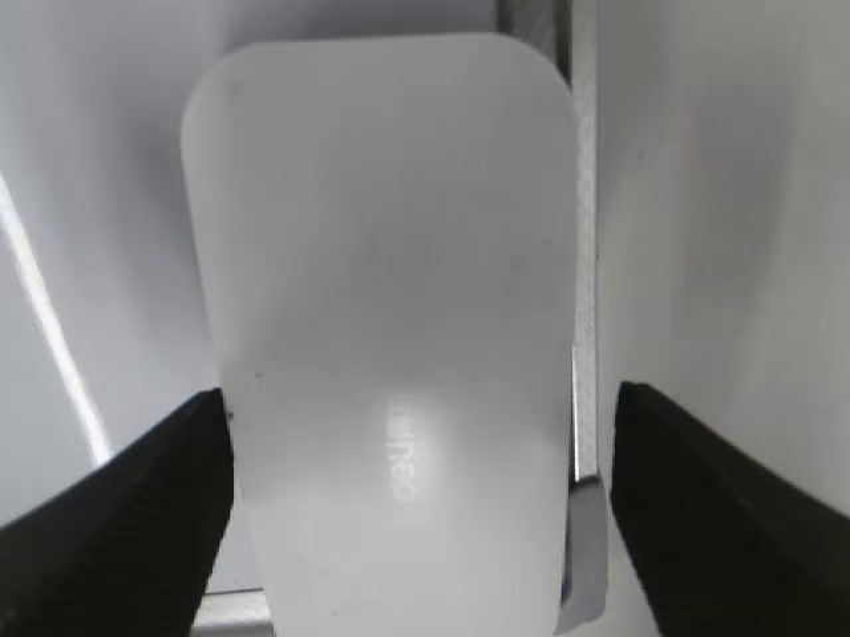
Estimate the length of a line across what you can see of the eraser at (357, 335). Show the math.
Physical size ≈ 6.1 cm
Edges: (213, 335), (571, 335)
Size in the image = 571 - 213 = 358 px
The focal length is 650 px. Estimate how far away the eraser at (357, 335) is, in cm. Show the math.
Depth = focal length × physical size / size in the image = 650 × 6.1 / 358 = 11.1 cm
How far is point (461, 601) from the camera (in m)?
0.14
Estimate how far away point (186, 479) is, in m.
0.10
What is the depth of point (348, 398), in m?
0.11
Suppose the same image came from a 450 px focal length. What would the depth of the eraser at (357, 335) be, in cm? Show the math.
Depth = focal length × physical size / size in the image = 450 × 6.1 / 358 = 7.7 cm
